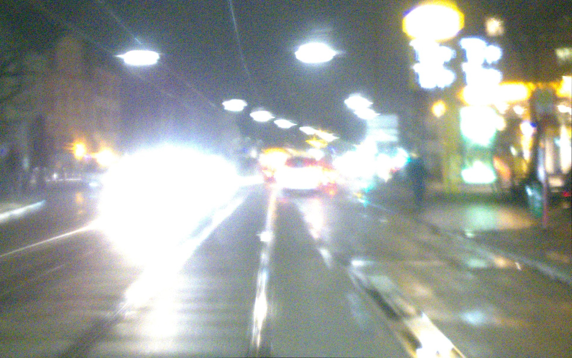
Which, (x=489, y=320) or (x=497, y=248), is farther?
(x=497, y=248)

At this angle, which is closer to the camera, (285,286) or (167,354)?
(167,354)

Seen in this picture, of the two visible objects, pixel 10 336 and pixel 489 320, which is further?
pixel 489 320

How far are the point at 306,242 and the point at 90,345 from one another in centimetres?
1175

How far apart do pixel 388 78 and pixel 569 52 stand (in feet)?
90.9

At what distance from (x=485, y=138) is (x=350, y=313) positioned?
91.8 feet

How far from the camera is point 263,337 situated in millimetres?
9349

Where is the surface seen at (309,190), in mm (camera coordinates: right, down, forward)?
(1221, 740, 49950)

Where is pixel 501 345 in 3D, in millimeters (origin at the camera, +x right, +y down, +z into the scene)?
(1871, 1454, 8785)

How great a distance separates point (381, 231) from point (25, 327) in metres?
51.9

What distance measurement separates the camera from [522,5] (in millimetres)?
31150

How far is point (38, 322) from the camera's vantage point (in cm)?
999

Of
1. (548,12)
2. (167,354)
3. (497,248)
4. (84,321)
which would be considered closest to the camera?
(167,354)

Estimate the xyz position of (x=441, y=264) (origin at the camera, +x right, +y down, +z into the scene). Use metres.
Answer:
(2.49, 1.40, 16.19)

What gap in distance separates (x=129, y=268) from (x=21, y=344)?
6.30m

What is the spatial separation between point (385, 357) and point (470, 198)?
103 ft

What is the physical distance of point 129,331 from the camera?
31.5 feet

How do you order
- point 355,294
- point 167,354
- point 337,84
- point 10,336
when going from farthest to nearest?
point 337,84, point 355,294, point 10,336, point 167,354

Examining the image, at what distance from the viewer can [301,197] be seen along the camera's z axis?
4995cm

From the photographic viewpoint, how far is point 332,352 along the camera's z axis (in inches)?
333

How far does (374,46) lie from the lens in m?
61.1

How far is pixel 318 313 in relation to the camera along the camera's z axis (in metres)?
10.5

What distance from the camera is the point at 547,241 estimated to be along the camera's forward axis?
19563 mm
